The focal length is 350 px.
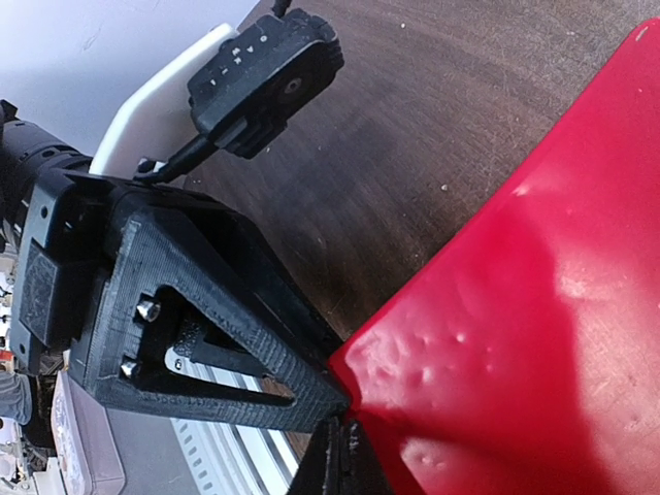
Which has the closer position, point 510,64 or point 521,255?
point 521,255

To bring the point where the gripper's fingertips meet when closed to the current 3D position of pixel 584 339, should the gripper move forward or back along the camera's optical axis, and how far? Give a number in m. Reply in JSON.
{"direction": "back", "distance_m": 0.028}

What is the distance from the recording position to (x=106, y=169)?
96 millimetres

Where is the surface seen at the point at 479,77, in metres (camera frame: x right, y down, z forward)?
(0.078, -0.090, 0.164)

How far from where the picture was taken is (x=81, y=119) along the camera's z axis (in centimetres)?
37.3

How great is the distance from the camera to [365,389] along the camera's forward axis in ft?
0.30

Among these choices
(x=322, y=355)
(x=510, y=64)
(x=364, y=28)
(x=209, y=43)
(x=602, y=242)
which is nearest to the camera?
(x=602, y=242)

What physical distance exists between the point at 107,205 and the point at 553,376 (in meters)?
0.12

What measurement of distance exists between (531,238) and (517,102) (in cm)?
11.0

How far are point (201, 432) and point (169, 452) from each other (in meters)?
0.07

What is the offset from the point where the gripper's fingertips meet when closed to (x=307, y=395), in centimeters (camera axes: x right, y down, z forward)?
(-0.9, -1.2, 0.0)

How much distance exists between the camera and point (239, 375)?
0.23 metres

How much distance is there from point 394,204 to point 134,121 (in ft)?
0.43

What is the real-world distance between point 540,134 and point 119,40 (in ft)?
1.52

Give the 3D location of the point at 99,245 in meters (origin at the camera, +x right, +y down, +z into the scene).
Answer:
(-0.068, 0.000, 0.086)

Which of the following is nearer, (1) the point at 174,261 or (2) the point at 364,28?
(1) the point at 174,261

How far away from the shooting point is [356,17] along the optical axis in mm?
230

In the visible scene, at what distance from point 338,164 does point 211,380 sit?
187mm

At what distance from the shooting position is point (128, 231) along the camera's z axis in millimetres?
81

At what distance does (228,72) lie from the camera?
0.311 feet

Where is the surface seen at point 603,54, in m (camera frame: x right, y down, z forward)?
(0.136, -0.096, 0.121)

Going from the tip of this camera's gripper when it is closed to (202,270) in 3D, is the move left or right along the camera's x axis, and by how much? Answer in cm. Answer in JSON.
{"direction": "left", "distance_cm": 3.6}

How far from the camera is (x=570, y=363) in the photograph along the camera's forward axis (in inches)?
2.57

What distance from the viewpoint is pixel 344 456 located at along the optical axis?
72 millimetres

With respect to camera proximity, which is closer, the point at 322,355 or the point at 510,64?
the point at 322,355

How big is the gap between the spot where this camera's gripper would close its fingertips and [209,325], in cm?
7.0

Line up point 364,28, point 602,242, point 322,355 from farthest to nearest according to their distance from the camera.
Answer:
point 364,28 → point 322,355 → point 602,242
